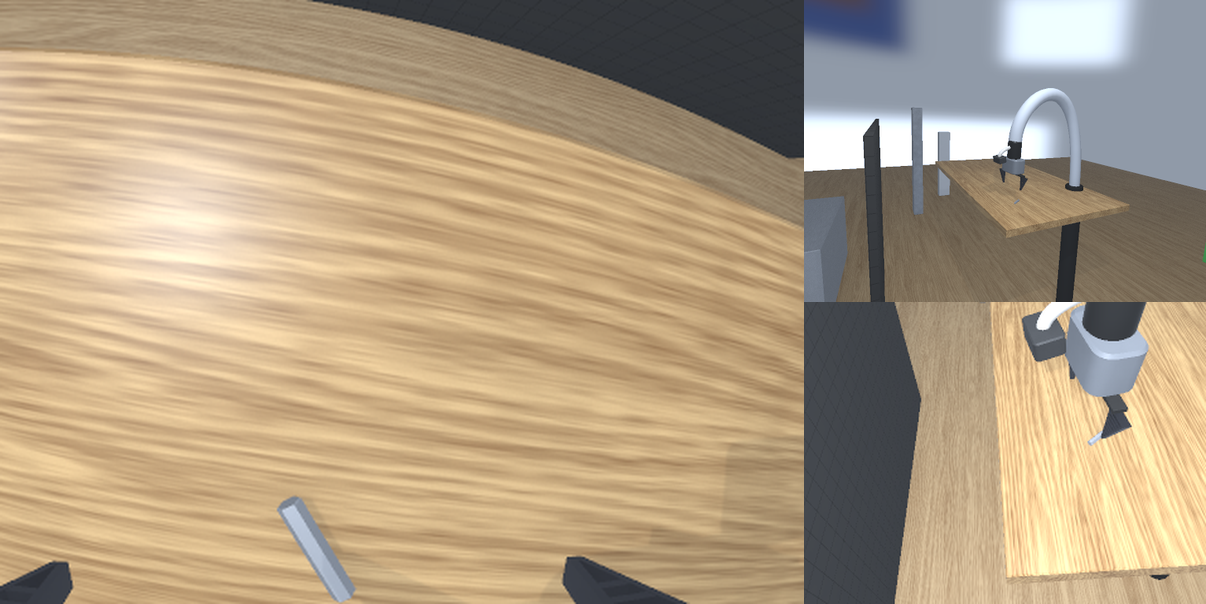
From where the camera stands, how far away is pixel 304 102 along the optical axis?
17.3 centimetres

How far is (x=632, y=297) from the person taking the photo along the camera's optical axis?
19.9 cm

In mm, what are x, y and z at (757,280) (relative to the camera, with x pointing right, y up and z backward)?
(142, 11, -209)

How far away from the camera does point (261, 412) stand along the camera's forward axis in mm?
180

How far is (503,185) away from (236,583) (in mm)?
161

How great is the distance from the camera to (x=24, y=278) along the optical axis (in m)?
0.162

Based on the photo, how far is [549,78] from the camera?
99.7 centimetres

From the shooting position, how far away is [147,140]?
0.543ft

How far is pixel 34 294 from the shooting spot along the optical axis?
16.3 cm

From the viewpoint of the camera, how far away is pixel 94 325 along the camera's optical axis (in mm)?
168

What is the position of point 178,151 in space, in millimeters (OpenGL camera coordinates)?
(-66, 47, -168)

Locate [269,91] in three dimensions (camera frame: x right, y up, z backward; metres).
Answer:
(-0.039, 0.064, -0.171)

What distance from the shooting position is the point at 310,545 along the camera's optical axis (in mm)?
179

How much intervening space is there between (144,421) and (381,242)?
94 mm
